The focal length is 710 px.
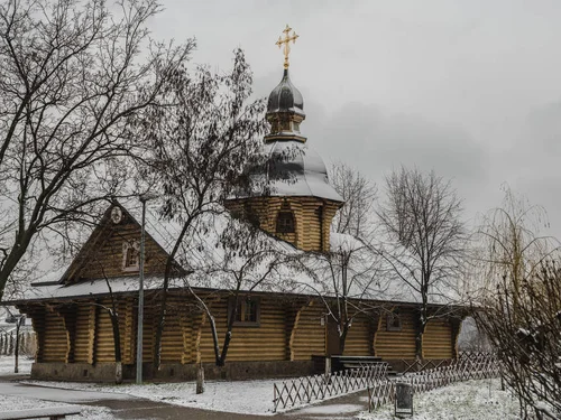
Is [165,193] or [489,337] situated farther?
[165,193]

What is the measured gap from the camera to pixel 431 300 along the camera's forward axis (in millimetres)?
34720

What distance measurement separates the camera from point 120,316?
29.8 metres

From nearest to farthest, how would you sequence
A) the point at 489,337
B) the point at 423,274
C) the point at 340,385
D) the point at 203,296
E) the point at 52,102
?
the point at 489,337
the point at 52,102
the point at 340,385
the point at 203,296
the point at 423,274

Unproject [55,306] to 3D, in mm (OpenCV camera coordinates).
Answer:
(-9624, 4130, 30720)

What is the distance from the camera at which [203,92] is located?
1054 inches

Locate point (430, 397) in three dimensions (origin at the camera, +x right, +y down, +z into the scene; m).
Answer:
(4.44, 5.55, 21.02)

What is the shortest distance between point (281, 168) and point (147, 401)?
17.1 m

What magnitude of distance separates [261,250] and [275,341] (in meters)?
4.95

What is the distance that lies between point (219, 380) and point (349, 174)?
30741 mm

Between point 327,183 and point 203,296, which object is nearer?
point 203,296

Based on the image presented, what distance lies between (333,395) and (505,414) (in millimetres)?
6411

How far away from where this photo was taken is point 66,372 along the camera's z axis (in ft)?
101

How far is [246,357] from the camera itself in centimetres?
2943

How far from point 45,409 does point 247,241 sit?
1516 centimetres

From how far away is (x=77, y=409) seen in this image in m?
12.7

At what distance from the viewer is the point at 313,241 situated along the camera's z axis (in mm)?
35597

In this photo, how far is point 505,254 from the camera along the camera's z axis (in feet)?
73.5

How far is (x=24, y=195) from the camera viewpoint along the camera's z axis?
16887 millimetres

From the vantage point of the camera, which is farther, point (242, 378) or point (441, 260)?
point (441, 260)

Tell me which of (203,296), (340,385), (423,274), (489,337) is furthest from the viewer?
(423,274)

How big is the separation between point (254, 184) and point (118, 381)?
30.0 feet

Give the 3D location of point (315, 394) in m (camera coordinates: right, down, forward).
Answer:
(1.05, 5.50, 21.15)
